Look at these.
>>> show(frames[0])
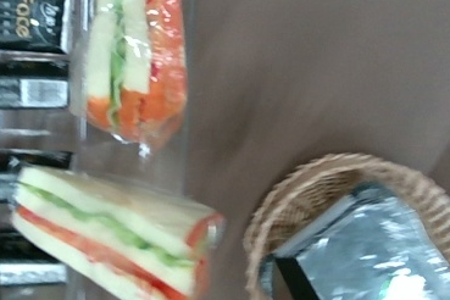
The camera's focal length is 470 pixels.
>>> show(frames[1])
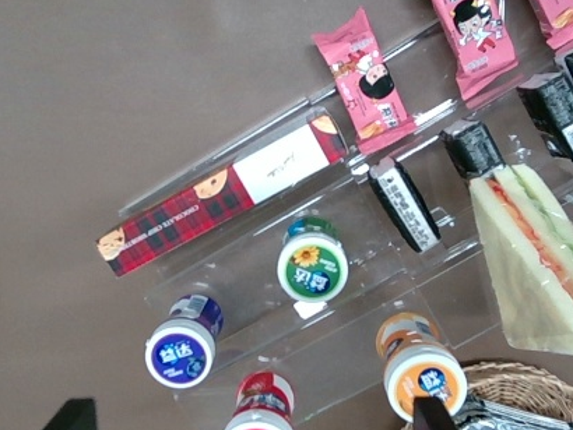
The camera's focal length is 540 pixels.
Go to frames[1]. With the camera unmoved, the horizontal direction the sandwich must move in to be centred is left.
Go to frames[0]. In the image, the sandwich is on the left.
